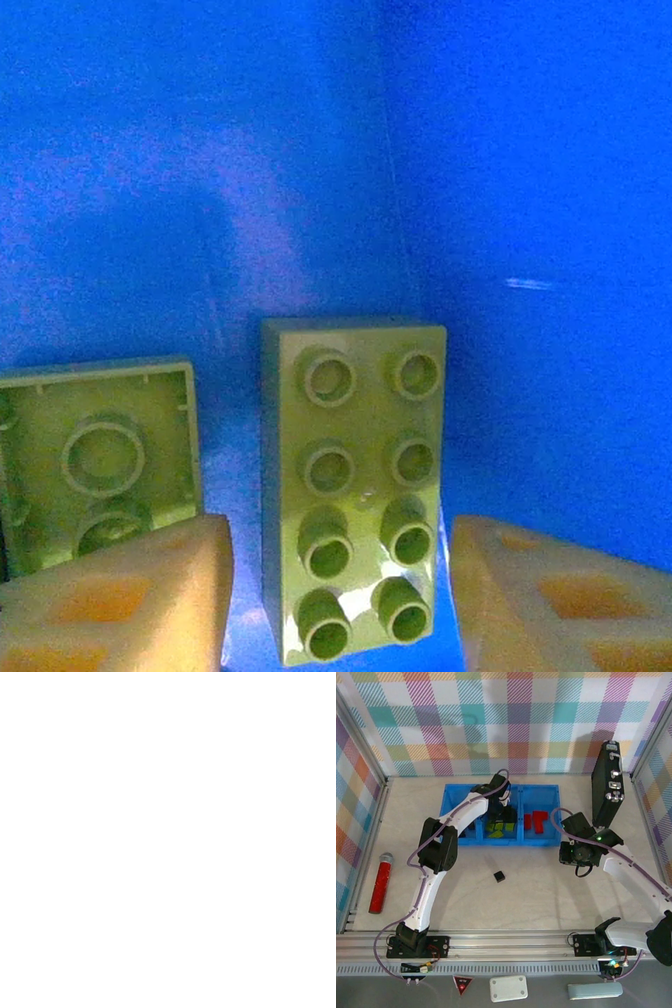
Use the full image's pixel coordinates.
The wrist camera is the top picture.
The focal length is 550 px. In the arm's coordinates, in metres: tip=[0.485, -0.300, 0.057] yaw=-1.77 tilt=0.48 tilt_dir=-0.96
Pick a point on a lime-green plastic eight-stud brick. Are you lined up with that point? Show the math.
Lime-green plastic eight-stud brick: at (352, 477)
Spot straight below the gripper: (329, 530)
Offset right in the picture ≈ 0.004 m
Offset up in the picture ≈ 0.010 m
Picture right, in the arm's axes = (cos(yaw), sin(yaw)) = (cos(-1.77), sin(-1.77)) = (-0.198, -0.980)
Picture up, in the arm's axes = (-sin(yaw), cos(yaw)) = (0.980, -0.198)
Move = offset right * picture right + offset up * picture up = 0.004 * (-0.198, -0.980) + 0.010 * (0.980, -0.198) = (0.009, -0.006) m
New position = tip + move = (0.485, -0.300) + (0.009, -0.006) = (0.494, -0.306) m
Distance to move = sqrt(0.009^2 + (-0.006)^2) = 0.011 m
Lined up (within 0.02 m)? 0.011 < 0.02, so yes
